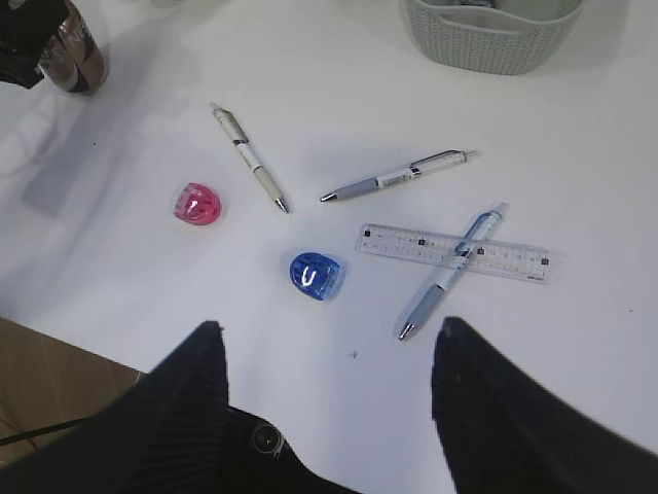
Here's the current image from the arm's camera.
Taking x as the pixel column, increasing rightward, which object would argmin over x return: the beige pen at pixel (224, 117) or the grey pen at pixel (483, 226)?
the beige pen
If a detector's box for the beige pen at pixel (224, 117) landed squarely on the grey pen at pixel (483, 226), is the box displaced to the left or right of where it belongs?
right
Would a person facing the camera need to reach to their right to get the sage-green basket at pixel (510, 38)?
no
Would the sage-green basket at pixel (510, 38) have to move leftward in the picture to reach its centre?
yes
